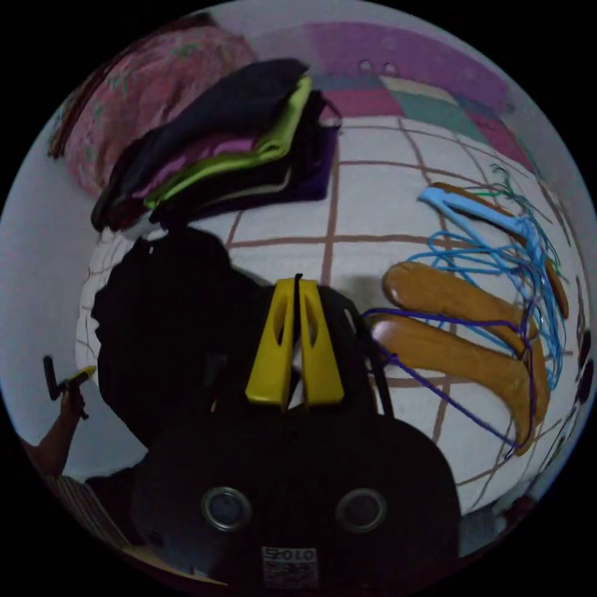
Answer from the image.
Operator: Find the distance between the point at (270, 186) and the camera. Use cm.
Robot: 31.0 centimeters.
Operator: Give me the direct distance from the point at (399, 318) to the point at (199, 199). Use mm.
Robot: 490 millimeters.
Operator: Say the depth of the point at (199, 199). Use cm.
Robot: 34.4 centimeters.
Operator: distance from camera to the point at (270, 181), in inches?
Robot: 11.6 inches.
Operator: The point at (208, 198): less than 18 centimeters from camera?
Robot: No.
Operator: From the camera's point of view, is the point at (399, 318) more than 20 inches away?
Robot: No.
